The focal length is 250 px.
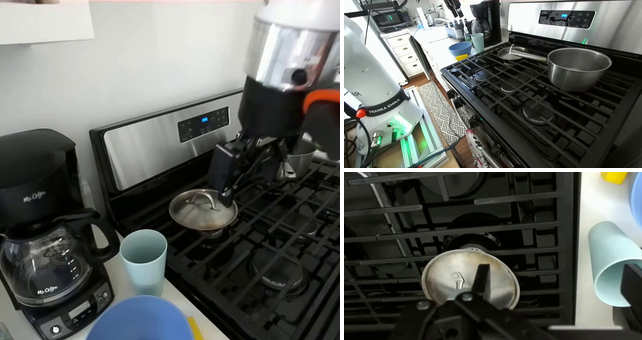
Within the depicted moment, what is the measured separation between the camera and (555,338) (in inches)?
3.16

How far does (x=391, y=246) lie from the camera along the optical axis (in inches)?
19.15

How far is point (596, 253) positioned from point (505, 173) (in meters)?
0.195

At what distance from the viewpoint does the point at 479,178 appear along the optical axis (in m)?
0.403

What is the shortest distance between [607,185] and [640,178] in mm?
49

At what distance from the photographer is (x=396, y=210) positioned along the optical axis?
16.64 inches

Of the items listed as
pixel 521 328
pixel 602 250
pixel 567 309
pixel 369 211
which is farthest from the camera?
pixel 567 309

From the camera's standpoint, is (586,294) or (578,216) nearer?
(578,216)

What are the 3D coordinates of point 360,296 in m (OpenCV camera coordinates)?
(-0.287, 0.087, 0.565)

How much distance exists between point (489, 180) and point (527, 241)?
0.433 feet

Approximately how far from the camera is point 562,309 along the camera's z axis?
530 mm

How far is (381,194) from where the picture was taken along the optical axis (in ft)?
1.403

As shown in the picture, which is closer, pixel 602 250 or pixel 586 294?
pixel 602 250

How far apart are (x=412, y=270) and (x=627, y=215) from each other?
42.8 centimetres

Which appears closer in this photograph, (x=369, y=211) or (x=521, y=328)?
(x=521, y=328)

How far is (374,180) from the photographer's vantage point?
0.403 meters

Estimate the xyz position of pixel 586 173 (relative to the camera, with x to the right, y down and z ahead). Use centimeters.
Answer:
(15.7, -13.7, 39.2)

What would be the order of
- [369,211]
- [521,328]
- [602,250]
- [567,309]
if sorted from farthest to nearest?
[567,309] → [369,211] → [602,250] → [521,328]

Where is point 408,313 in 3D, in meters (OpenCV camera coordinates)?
(-0.035, 0.024, 0.106)

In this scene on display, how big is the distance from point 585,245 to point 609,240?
0.104 metres

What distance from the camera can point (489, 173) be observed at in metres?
0.400

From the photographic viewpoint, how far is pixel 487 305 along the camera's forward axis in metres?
0.109

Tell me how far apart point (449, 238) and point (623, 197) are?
32.2 cm
